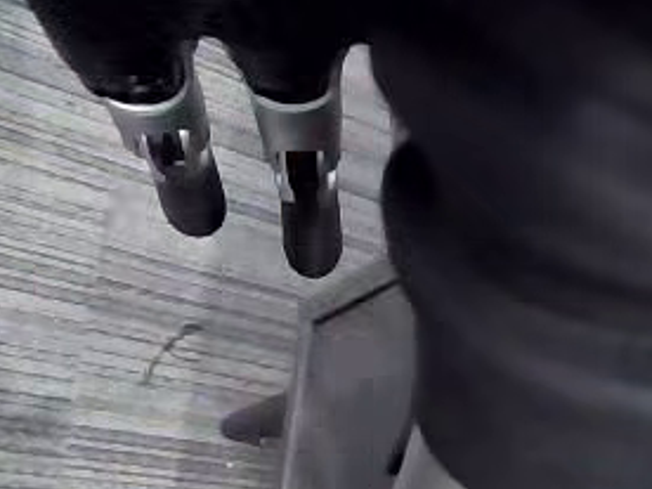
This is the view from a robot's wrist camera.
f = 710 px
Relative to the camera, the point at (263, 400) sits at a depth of 25.5 inches.
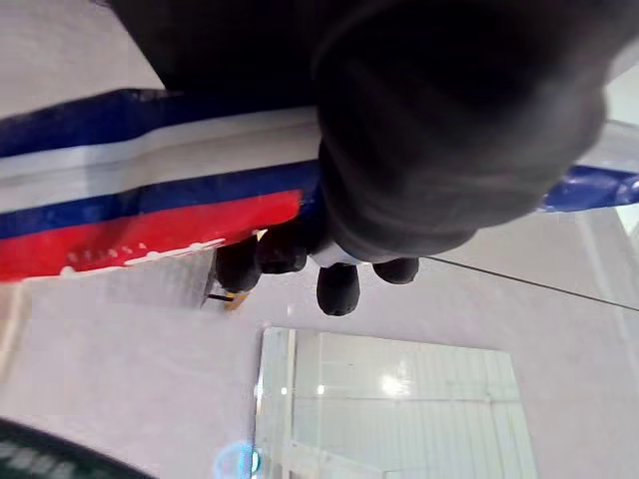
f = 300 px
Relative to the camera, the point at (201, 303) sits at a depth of 16.2 inches.
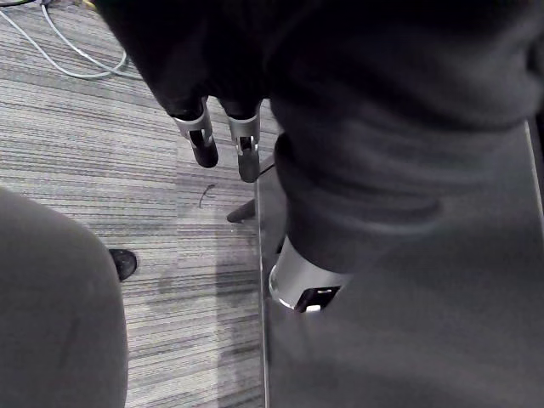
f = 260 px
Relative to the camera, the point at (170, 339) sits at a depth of 22.1 inches.
